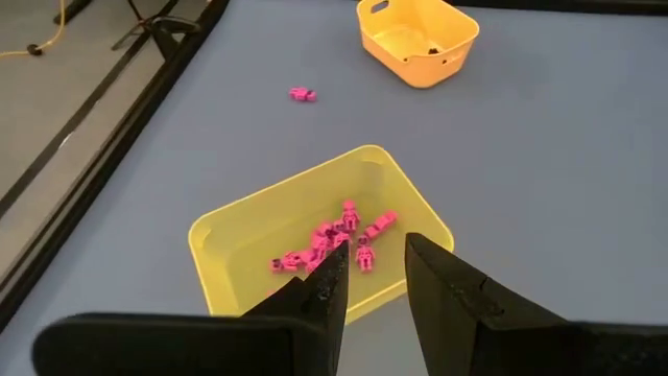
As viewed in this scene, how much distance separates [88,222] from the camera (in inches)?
14.22

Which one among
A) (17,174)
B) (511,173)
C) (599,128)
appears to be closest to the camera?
(511,173)

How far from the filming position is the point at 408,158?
38.6 centimetres

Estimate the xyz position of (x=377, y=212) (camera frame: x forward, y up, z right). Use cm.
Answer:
(34.6, -2.2, 4.1)

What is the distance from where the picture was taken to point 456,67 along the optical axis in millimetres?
442

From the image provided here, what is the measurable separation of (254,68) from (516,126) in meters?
0.360

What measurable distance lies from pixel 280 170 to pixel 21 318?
0.908ft

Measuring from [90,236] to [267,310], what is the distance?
1.259 feet

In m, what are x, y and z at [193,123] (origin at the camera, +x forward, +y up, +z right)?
(0.435, 0.087, -0.185)

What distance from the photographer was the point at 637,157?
36.9 cm

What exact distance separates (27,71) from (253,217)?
8.138 ft

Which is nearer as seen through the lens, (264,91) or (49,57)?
(264,91)

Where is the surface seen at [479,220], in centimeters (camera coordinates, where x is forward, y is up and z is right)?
(33.7, -3.0, 14.3)

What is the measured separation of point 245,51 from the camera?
20.19 inches

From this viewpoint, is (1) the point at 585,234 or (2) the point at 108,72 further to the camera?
(2) the point at 108,72

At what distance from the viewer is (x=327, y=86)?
0.460 meters

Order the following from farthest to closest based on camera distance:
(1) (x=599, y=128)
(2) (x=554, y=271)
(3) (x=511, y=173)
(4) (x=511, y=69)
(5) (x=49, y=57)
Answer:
(5) (x=49, y=57) → (4) (x=511, y=69) → (1) (x=599, y=128) → (3) (x=511, y=173) → (2) (x=554, y=271)

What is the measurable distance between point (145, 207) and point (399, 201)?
0.273 metres

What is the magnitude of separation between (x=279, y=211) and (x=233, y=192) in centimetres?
8.0

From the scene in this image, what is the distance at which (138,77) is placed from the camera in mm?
1852

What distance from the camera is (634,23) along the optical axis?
500 millimetres

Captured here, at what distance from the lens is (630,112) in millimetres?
404
